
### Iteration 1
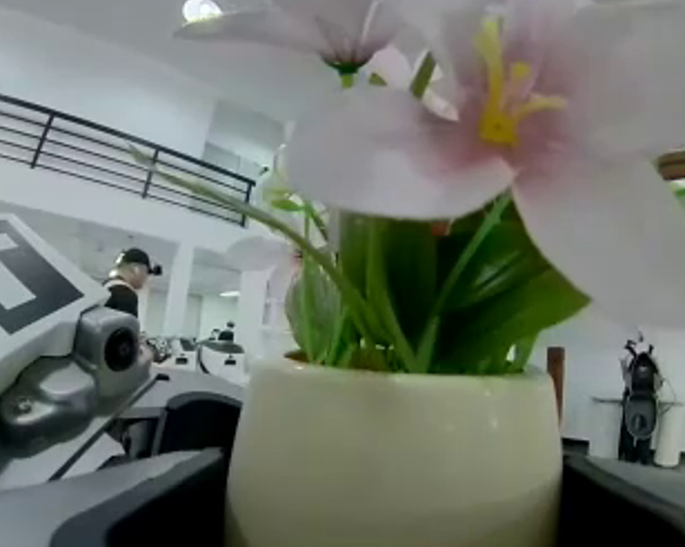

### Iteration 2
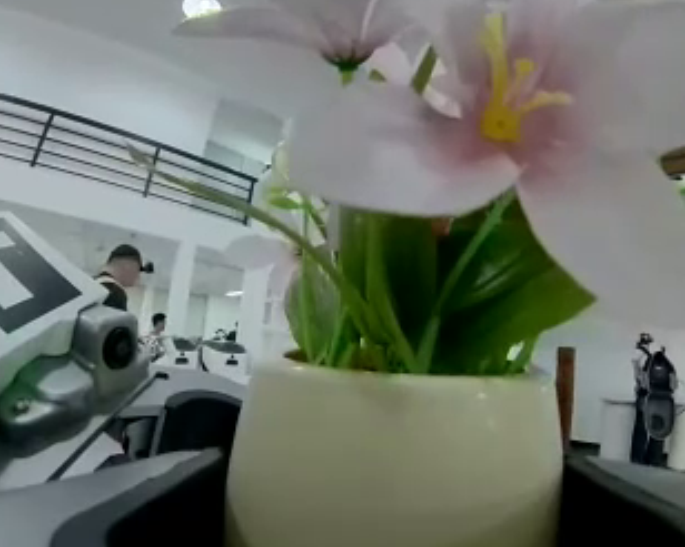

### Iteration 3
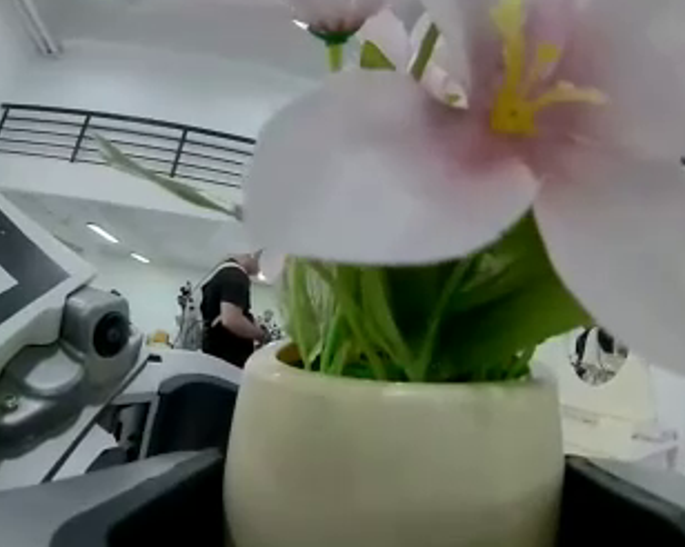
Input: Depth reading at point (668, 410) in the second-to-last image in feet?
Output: 6.8 ft
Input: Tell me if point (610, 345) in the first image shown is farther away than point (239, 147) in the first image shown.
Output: no
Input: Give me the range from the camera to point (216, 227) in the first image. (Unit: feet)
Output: 15.0 ft
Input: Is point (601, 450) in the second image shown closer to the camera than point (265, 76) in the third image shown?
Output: yes
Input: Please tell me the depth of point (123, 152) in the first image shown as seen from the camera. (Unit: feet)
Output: 12.2 ft
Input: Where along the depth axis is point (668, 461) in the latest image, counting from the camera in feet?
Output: 2.8 ft
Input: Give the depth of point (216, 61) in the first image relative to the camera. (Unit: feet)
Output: 14.2 ft
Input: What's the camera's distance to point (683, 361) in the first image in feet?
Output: 8.1 ft
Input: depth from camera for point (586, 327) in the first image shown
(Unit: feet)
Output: 11.0 ft
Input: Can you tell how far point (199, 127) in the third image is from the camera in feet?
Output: 13.6 ft
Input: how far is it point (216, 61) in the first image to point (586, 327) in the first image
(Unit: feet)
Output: 19.9 ft
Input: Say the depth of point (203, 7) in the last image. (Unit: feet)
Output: 12.8 ft
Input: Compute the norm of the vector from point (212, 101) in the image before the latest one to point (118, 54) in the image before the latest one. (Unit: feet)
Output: 4.7 ft
